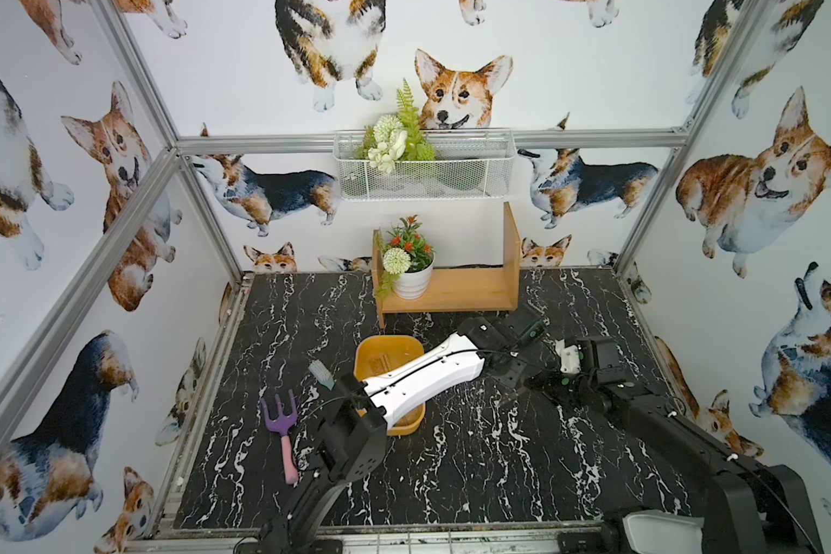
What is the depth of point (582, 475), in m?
0.856
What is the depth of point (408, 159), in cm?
83.1
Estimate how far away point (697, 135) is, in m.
0.926
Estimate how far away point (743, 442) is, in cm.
84.3
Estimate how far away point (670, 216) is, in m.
1.042
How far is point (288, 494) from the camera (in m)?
0.837
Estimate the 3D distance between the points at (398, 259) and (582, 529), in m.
0.674
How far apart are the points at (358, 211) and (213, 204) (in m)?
0.383
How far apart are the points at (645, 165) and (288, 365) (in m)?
1.043
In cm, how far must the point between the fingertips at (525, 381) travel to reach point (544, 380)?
11.0
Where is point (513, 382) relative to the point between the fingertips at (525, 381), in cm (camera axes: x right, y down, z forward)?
-5.7, -2.0, -12.6
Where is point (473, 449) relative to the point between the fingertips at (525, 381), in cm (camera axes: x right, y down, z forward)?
-11.5, 15.2, 0.5
